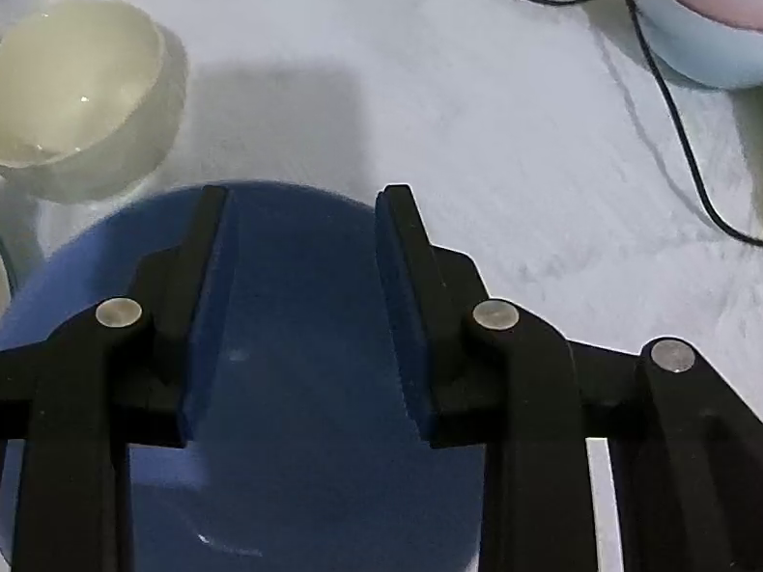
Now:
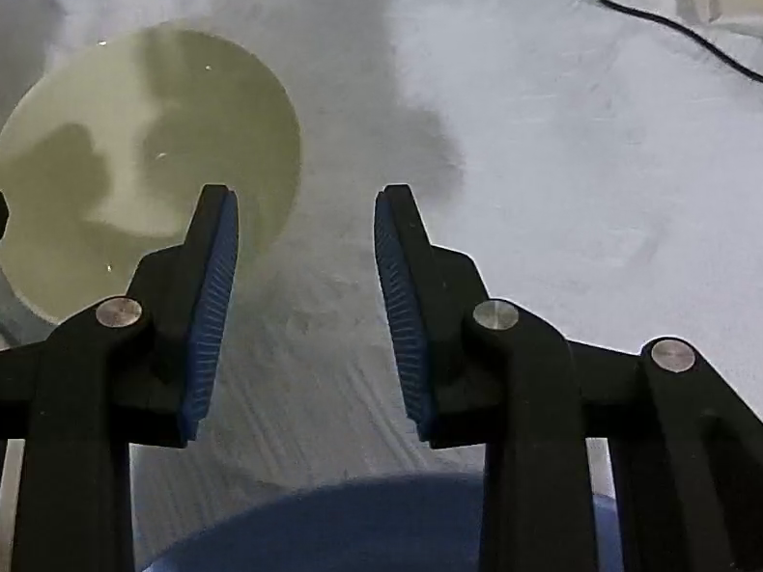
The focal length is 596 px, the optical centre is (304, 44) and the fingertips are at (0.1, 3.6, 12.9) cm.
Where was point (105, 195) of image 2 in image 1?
[40, 126]
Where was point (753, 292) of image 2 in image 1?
[549, 143]
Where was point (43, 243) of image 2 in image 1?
out of view
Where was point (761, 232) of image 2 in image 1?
[553, 103]
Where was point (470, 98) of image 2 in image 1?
[308, 45]
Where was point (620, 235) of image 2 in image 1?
[425, 115]
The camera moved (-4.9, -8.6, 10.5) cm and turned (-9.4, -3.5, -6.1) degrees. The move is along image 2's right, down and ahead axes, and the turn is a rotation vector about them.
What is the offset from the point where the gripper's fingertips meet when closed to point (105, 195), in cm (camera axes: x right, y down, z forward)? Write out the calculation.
Match in image 1: (40, 126)
Lens distortion: large, but it mostly cancels out here
Without the rotation = (40, 126) rotated by (9.4, 3.5, 6.1) degrees = (82, 1)
Shift in y = 1 - 195 = -194 px
Pixels from centre = 1 - 44 = -43 px
Depth = (focal length · move down - pixels from centre · move ahead) / shift = (596 · (-8.6) - (-43) · 10.5) / (-194) = (-5125.6 - (-451.5)) / (-194) = -4674.1 / (-194) = 24.1 cm
Right of the camera ≈ -8.6 cm
Down from the camera ≈ 6.5 cm
Offset = (right, down, depth) - fingertips = (-8.6, 6.5, 24.1) - (0.1, 3.6, 12.9) = (-8.7, 2.9, 11.2) cm
Is that point where the fingertips would close? no
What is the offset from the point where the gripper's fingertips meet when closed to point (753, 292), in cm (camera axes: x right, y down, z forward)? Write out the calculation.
Match in image 1: (549, 143)
Lens distortion: too large to triangulate
Estimated depth ≈ 18.3 cm
Right of the camera ≈ 19.2 cm
Down from the camera ≈ 10.6 cm
Offset = (right, down, depth) - fingertips = (19.2, 10.6, 18.3) - (0.1, 3.6, 12.9) = (19.1, 7.0, 5.4) cm
Is that point where the fingertips would close? no
